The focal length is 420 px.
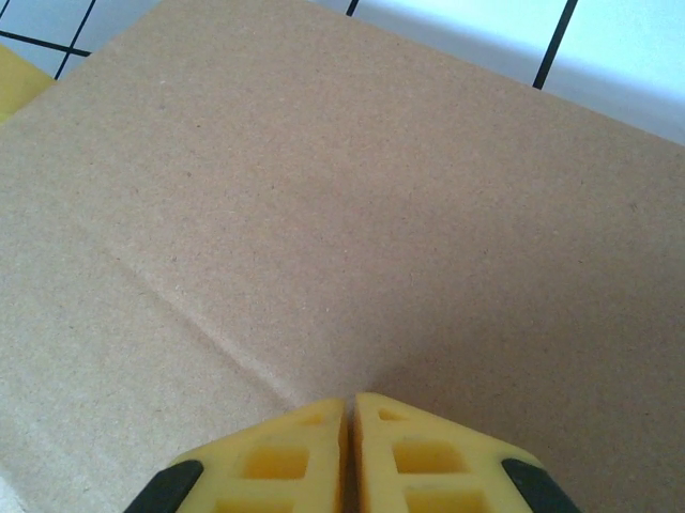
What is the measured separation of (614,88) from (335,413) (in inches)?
6.49

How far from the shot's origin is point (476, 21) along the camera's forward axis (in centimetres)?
18.7

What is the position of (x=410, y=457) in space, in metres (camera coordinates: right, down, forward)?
(0.011, 0.033, 0.071)

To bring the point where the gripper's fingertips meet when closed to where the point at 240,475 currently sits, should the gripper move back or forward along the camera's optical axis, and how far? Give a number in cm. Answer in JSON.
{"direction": "back", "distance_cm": 3.1}

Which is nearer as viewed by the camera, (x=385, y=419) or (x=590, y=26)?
(x=385, y=419)

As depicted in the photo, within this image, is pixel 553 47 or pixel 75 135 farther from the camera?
pixel 553 47

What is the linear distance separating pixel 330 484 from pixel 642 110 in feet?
0.57

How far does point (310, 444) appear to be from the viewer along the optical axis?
6.9 cm

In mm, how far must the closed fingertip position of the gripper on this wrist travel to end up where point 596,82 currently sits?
160

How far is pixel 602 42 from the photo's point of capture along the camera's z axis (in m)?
0.17

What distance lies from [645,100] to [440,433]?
15.7cm

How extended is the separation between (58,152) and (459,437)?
14.9 cm

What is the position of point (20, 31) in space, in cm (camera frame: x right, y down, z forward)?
(-24.0, -17.2, 31.4)

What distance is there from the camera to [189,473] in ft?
0.20

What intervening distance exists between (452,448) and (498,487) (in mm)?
12

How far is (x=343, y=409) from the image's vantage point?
82 millimetres

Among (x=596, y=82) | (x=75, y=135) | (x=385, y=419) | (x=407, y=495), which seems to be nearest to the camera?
(x=407, y=495)

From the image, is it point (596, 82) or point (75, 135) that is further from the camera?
point (596, 82)

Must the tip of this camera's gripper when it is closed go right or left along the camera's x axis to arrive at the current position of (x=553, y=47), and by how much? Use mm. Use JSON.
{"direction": "right", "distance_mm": 85}

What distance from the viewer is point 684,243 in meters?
0.11

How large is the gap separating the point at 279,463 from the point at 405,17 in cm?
20.3

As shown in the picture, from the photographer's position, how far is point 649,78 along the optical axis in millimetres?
158

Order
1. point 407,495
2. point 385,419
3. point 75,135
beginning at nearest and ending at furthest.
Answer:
1. point 407,495
2. point 385,419
3. point 75,135

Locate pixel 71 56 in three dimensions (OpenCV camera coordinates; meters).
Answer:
(-0.185, -0.140, 0.286)

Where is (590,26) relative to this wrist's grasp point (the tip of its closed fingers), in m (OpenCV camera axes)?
(0.098, -0.130, 0.076)

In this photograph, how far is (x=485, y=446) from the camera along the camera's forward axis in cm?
6.6

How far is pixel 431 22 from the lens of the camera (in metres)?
0.20
